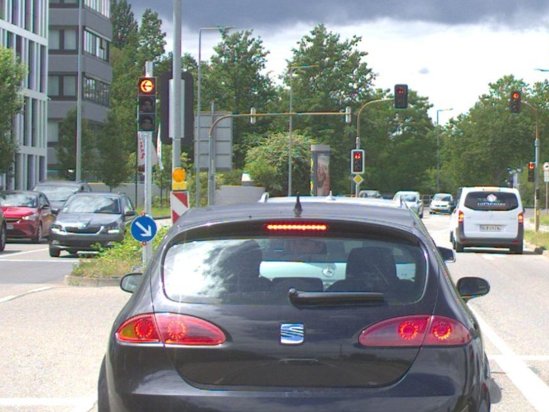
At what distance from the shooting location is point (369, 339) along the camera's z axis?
9175 millimetres

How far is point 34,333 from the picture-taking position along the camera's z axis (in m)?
23.2

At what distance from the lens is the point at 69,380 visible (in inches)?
687

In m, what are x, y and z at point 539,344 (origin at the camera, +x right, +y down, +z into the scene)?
(2.69, 1.40, 22.30)

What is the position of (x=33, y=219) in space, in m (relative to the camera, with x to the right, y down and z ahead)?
(-6.49, 0.37, 59.80)

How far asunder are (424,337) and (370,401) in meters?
0.37

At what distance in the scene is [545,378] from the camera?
1825 centimetres

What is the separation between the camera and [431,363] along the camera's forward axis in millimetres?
9176

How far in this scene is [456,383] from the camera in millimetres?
9230

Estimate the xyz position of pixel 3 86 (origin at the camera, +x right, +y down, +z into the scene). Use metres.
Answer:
(-7.87, -3.45, 64.46)

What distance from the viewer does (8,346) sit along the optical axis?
21.0 m

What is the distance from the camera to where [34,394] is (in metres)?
16.5

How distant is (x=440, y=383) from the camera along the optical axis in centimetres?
919
